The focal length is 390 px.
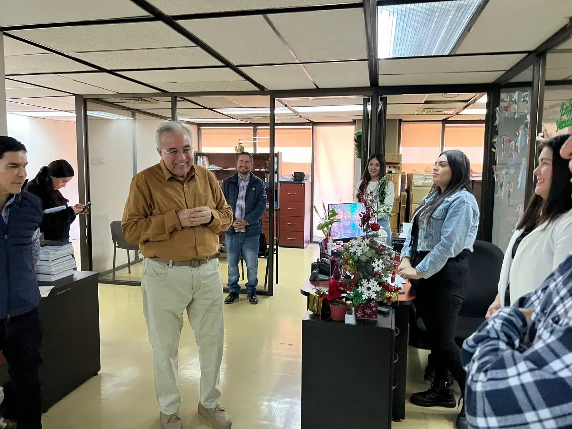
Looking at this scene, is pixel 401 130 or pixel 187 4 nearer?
pixel 187 4

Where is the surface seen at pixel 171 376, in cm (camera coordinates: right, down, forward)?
(-65, 93, 222)

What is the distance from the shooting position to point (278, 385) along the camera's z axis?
2.79 meters

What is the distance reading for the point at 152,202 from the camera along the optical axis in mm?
2178

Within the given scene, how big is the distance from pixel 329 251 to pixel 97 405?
1.83 m

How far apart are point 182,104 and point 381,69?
10.3 feet

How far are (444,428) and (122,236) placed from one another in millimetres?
4536

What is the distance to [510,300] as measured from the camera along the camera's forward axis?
1527 mm

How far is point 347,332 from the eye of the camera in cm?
198

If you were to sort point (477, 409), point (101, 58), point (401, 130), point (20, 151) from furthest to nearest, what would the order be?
point (401, 130) → point (101, 58) → point (20, 151) → point (477, 409)

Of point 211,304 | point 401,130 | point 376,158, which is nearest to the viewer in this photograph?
point 211,304

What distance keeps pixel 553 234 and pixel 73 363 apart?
2898 mm

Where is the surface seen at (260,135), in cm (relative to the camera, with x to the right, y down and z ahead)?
(-52, -163, 802)

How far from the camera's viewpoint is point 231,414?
2447mm

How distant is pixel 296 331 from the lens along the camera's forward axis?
375cm

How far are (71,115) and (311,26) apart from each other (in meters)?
6.16

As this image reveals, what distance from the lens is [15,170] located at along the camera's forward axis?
1849 mm

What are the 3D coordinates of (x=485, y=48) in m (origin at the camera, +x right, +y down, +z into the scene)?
(1.46, -1.22, 2.85)

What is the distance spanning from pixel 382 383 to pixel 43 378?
2.06 meters

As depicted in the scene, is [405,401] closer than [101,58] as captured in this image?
Yes

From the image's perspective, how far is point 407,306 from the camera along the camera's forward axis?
240cm

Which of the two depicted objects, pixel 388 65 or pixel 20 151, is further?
pixel 388 65

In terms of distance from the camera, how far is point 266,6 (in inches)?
84.0
